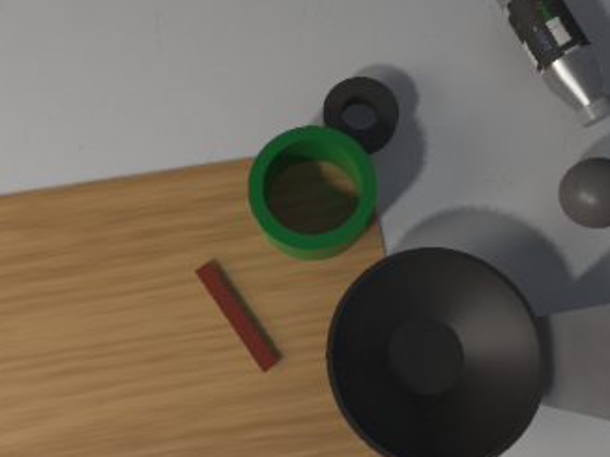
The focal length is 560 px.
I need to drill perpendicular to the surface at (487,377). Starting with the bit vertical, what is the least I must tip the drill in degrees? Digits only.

40

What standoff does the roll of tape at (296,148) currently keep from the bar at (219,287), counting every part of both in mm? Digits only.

50

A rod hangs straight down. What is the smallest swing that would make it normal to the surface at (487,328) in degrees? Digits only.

40

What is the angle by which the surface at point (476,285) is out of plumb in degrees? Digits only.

46

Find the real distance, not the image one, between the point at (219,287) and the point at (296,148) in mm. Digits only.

128

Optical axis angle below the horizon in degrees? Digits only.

77

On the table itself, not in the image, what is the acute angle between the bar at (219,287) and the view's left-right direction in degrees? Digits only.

54

